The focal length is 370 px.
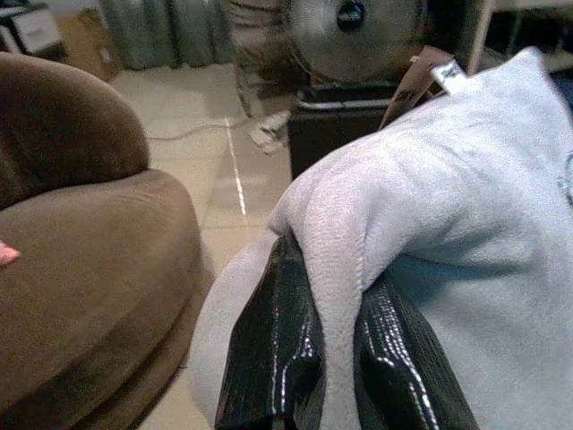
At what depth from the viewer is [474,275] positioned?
0.097 metres

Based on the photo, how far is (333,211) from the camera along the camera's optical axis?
7.4 cm

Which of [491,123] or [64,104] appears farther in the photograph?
[64,104]

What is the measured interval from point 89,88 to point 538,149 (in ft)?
3.143

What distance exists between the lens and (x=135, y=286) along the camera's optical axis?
0.662 m

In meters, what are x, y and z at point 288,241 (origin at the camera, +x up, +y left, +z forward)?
(-0.006, 0.000, 0.079)

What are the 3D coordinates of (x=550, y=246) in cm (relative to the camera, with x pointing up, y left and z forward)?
(-0.9, -7.4, 10.4)

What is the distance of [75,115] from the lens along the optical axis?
2.822ft

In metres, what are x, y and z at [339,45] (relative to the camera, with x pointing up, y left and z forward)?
(0.552, -0.160, 1.182)

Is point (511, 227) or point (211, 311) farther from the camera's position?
point (211, 311)

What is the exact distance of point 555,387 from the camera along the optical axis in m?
0.101

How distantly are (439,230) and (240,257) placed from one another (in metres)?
0.074

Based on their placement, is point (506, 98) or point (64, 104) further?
point (64, 104)

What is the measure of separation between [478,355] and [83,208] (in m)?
0.882

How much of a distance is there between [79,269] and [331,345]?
2.317 ft

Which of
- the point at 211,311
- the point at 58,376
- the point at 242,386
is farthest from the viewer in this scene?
the point at 58,376

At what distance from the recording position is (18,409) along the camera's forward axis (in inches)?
19.80

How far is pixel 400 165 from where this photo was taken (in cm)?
9.0

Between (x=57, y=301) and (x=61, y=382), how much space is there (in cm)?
12.8

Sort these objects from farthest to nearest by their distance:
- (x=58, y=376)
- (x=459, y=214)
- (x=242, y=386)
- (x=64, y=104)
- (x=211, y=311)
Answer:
(x=64, y=104) > (x=58, y=376) > (x=211, y=311) > (x=459, y=214) > (x=242, y=386)

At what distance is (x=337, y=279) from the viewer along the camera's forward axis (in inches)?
2.67

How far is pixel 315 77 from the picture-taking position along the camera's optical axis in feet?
4.408

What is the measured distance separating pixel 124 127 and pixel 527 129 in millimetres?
910
